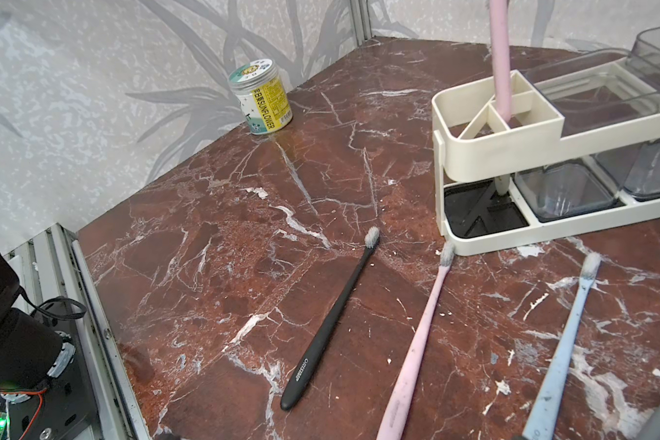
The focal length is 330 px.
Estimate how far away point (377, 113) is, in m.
0.526
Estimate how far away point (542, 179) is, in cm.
31.3
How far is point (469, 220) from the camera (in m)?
0.320
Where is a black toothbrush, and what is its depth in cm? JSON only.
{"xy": [299, 381], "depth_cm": 26.6}
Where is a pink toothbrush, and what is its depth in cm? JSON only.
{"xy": [400, 401], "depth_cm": 23.7}
